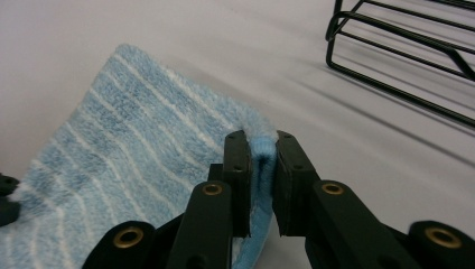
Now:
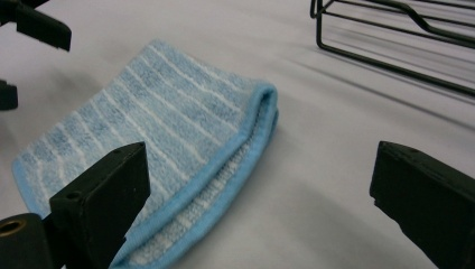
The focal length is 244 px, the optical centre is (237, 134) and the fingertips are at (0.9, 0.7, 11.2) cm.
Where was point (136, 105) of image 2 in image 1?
[116, 146]
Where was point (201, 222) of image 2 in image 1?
out of view
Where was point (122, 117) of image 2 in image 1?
[103, 162]
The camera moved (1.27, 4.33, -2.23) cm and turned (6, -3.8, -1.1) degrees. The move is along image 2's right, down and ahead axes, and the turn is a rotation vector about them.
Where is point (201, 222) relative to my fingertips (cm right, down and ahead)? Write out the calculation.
In image 1: out of view, so can't triangulate
Depth ≈ 13.5 cm
Right of the camera = (x − centre x) × depth / focal length = (201 − 237) × 13.5 / 244 = -2.0 cm
Down from the camera = (y − centre y) × depth / focal length = (222 − 134) × 13.5 / 244 = 4.9 cm
From the fingertips = (right, down, depth) − fingertips = (-2.0, 4.9, 13.5) − (0.9, 0.7, 11.2) = (-2.9, 4.2, 2.3) cm
Between the fingers? no
